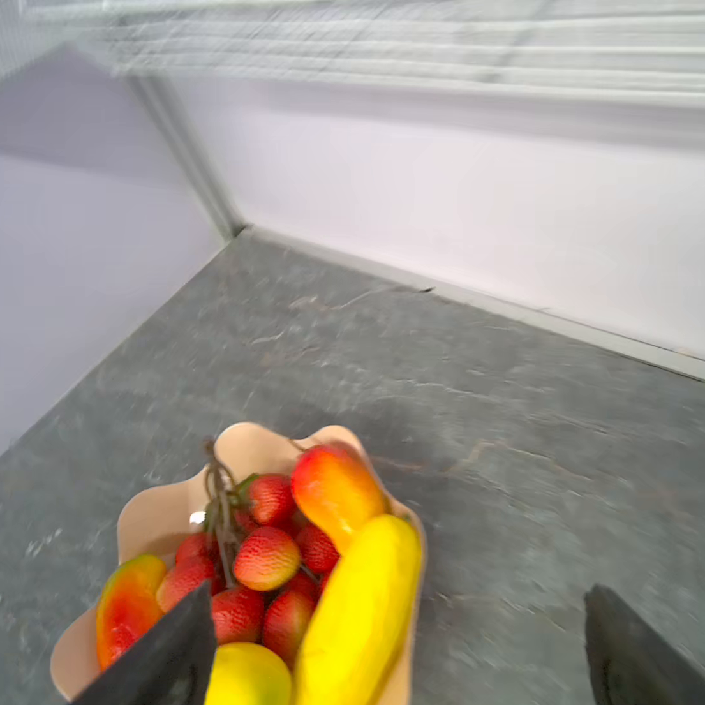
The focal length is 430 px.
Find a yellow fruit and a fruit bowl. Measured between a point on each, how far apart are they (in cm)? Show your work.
Yellow fruit: at (360, 623), depth: about 23.6 cm
Fruit bowl: at (155, 517), depth: about 34.9 cm
Gap in the image plane: about 17.7 cm
Depth gap = 34.9 - 23.6 = 11.3 cm
Straight-line distance = sqrt(gap in the image plane^2 + depth gap^2) = sqrt(17.7^2 + 11.3^2) = 21.0 cm
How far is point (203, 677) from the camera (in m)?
0.095
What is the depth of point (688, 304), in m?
0.373
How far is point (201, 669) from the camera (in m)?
0.094
